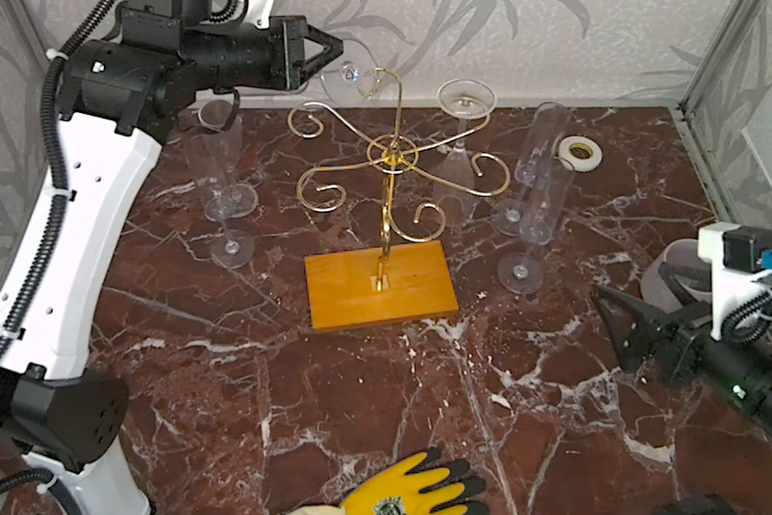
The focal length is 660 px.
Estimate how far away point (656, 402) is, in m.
0.886
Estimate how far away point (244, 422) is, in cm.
86.8
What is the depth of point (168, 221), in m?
1.074
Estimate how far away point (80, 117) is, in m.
0.473
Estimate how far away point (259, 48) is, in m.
0.591
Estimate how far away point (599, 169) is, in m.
1.151
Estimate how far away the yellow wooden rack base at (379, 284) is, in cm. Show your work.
Physical span ≈ 21.5 cm
Opposite edges: (308, 293), (450, 274)
Apparent span = sqrt((450 - 308)^2 + (293 - 274)^2) = 143 px
Distance = focal length * physical span / apparent span = 660 * 21.5 / 143 = 99.2 cm
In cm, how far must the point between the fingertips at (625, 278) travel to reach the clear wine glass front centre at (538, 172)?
36.9
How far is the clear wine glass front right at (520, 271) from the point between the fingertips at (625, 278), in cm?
36.0
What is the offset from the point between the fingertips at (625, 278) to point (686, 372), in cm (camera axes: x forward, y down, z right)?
-7.9, 6.7, 1.9
